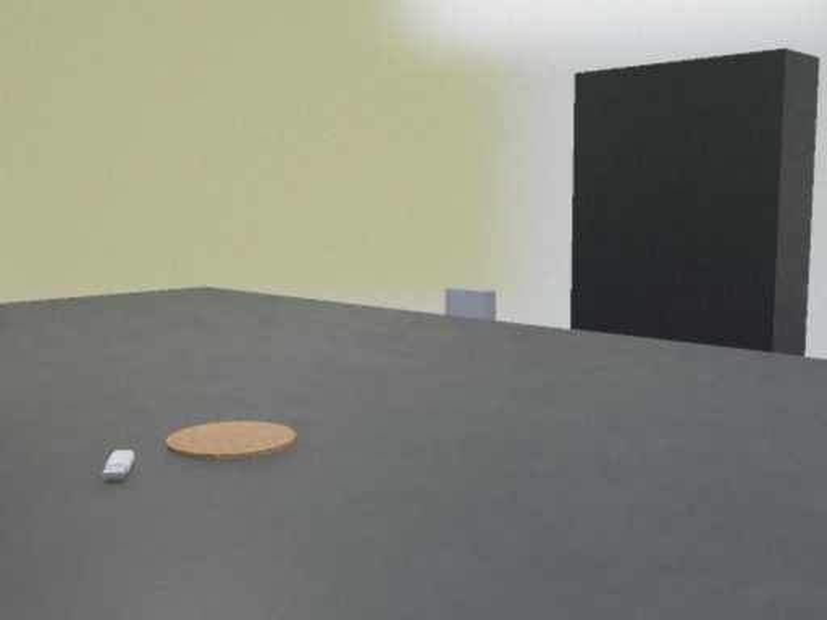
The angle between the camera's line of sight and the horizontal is 7°.
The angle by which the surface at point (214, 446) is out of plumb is 89°.
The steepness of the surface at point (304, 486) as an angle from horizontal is 0°.
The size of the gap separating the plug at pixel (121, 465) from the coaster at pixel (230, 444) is 28 mm.
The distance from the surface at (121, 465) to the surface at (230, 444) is 81 mm.
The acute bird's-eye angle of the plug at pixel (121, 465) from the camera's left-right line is 81°.
